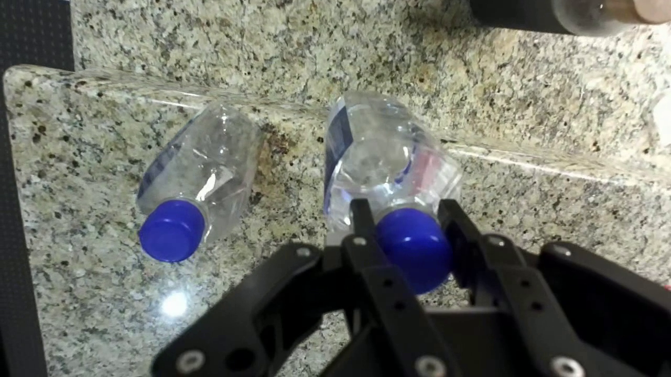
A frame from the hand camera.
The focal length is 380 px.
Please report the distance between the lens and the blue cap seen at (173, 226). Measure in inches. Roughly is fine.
8 inches
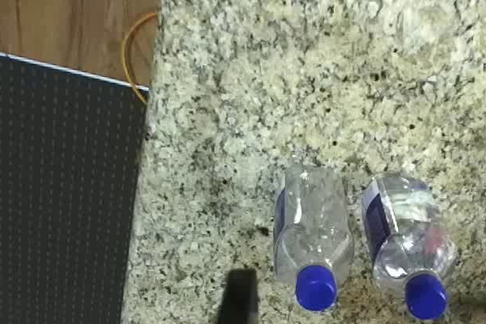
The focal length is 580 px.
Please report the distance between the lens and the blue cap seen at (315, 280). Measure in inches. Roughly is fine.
17 inches
